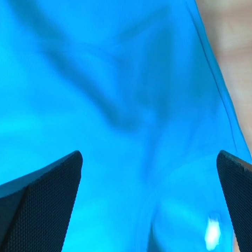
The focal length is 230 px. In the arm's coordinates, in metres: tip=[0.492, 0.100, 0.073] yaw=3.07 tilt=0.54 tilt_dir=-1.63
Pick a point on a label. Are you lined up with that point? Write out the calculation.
Label: pixel (212, 233)
Where the gripper would land: (151, 124)
Offset right in the image ~ 0.065 m
Offset up in the image ~ -0.129 m
Image right, in the arm's axes = (cos(yaw), sin(yaw)) = (cos(3.07), sin(3.07)) = (-0.997, 0.072)
Image up, in the arm's axes = (-sin(yaw), cos(yaw)) = (-0.072, -0.997)
Move = offset right * image right + offset up * image up = 0.065 * (-0.997, 0.072) + (-0.129) * (-0.072, -0.997) = (-0.056, 0.133) m
Target = tip + move = (0.492, 0.100) + (-0.056, 0.133) = (0.436, 0.233) m
Distance to move = sqrt((-0.056)**2 + 0.133**2) = 0.144 m
Lined up (within 0.02 m)? 0.144 >= 0.02, so no
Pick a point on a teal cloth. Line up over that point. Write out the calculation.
Teal cloth: pixel (149, 205)
Where the gripper would land: (151, 124)
Offset right in the image ~ -0.004 m
Offset up in the image ~ -0.089 m
Image right, in the arm's axes = (cos(yaw), sin(yaw)) = (cos(3.07), sin(3.07)) = (-0.997, 0.072)
Image up, in the arm's axes = (-sin(yaw), cos(yaw)) = (-0.072, -0.997)
Move = offset right * image right + offset up * image up = -0.004 * (-0.997, 0.072) + (-0.089) * (-0.072, -0.997) = (0.010, 0.088) m
Target = tip + move = (0.492, 0.100) + (0.010, 0.088) = (0.502, 0.188) m
Distance to move = sqrt(0.010**2 + 0.088**2) = 0.089 m
Lined up before moving (within 0.02 m)? 0.089 >= 0.02, so no
